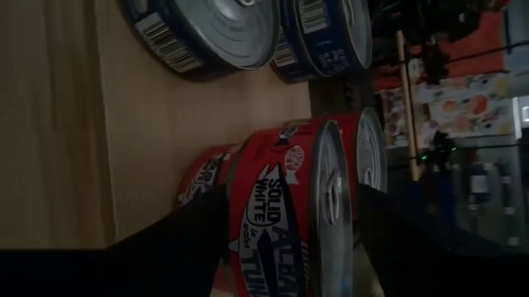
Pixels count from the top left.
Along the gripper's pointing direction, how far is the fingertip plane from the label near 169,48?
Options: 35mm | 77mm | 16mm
35mm

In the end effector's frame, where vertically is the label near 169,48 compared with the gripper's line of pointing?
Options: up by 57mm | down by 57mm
up by 57mm

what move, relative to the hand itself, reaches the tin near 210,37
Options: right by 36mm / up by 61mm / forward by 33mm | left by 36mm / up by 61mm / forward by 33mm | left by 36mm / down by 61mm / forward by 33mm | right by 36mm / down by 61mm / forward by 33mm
left by 36mm / up by 61mm / forward by 33mm

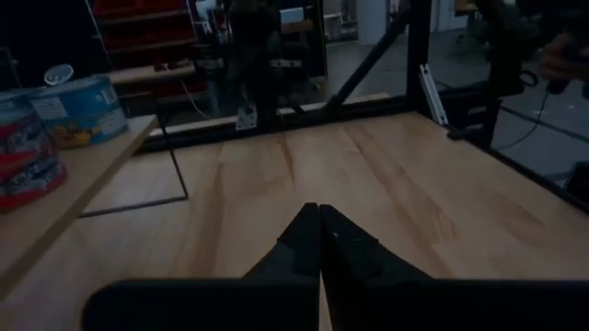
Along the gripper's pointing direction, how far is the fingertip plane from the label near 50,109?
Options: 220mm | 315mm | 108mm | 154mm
220mm

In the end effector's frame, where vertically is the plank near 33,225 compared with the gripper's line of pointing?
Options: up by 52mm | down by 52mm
down by 52mm

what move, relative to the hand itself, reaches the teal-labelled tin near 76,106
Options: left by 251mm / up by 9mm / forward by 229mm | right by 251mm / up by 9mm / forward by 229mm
left by 251mm / up by 9mm / forward by 229mm

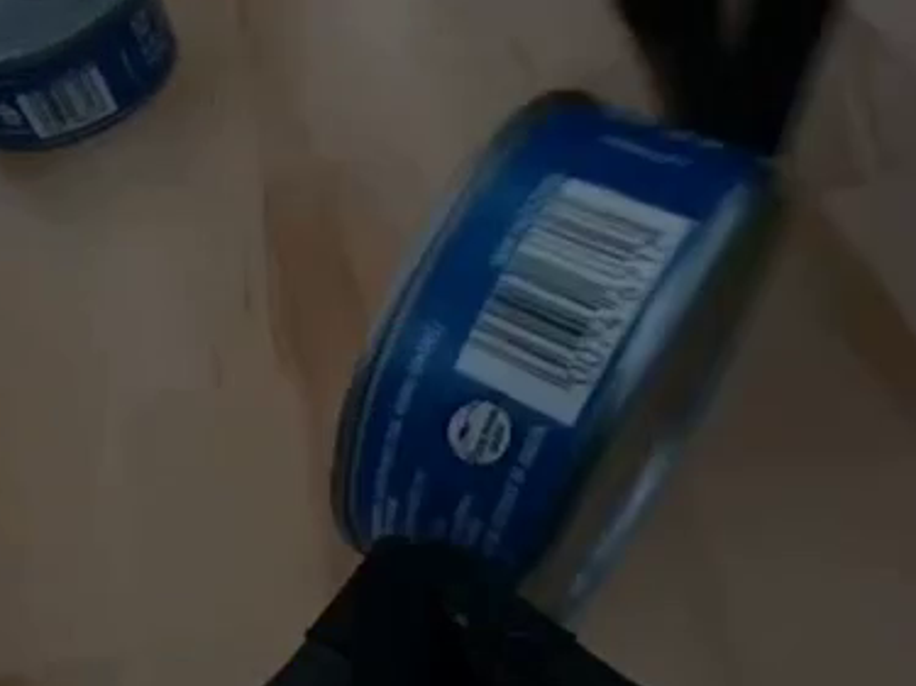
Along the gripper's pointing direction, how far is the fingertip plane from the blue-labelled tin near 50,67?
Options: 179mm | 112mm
179mm

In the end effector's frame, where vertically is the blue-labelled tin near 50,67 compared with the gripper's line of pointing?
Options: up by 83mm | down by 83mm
up by 83mm

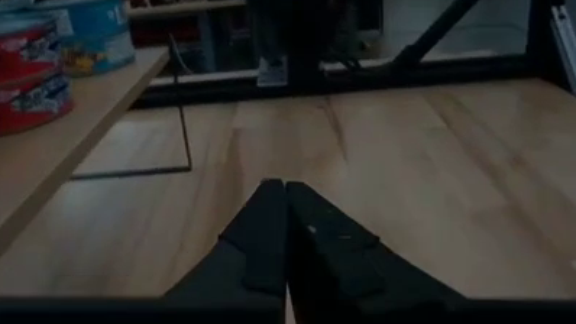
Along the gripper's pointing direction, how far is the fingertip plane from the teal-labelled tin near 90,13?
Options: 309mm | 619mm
309mm

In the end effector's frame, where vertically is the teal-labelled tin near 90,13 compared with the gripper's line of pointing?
Up by 8mm

